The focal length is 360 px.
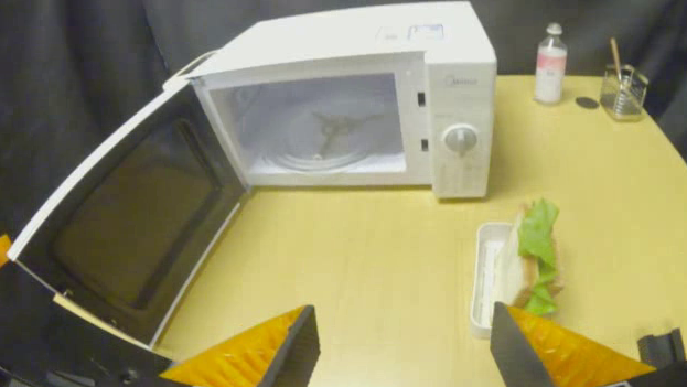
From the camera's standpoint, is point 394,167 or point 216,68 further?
point 394,167

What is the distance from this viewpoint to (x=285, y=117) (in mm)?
691

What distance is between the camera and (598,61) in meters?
0.619

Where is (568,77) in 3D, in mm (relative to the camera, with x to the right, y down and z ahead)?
(542, -319, 692)

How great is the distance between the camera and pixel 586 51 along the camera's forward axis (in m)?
0.612

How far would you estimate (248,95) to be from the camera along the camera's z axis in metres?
0.624

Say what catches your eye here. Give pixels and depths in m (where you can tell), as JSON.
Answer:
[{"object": "white microwave", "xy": [358, 93], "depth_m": 0.677}, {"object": "white tray", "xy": [485, 280], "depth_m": 0.386}, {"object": "stick", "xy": [616, 53]}, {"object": "small bottle", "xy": [551, 64], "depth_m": 0.555}, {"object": "wooden table", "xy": [378, 280], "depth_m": 0.438}]

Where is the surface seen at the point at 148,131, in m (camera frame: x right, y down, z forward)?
(-0.240, -0.078, 0.376)

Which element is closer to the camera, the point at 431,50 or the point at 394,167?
the point at 431,50

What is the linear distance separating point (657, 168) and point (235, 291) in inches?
28.38

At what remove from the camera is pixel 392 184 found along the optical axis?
0.546 meters

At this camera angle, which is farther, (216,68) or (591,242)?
(216,68)

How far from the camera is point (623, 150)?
48.1 centimetres

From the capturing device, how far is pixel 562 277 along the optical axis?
365 millimetres

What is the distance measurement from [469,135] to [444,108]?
5.1 cm

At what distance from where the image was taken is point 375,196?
552 mm

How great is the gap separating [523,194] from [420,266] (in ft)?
0.667

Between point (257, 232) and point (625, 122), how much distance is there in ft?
2.414
